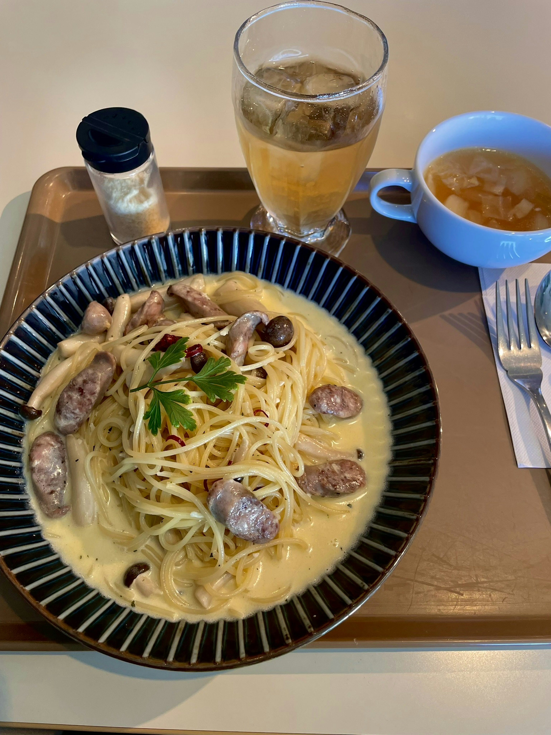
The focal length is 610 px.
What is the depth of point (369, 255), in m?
0.413
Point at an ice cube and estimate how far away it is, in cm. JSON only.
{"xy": [304, 123], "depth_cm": 32.9}
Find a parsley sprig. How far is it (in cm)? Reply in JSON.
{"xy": [178, 397], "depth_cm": 30.2}
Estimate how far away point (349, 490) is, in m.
0.311
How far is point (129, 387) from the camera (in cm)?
32.9
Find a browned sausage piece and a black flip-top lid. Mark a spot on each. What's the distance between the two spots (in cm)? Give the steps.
Browned sausage piece: at (49, 473), depth ≈ 31.1 cm
Black flip-top lid: at (115, 140), depth ≈ 33.5 cm
Offset in the image plane ≈ 18.2 cm
Depth offset = 33.5 - 31.1 = 2.4 cm
Straight-line distance = √(offset in the image plane² + depth offset²) = √(18.2² + 2.4²) = 18.4 cm
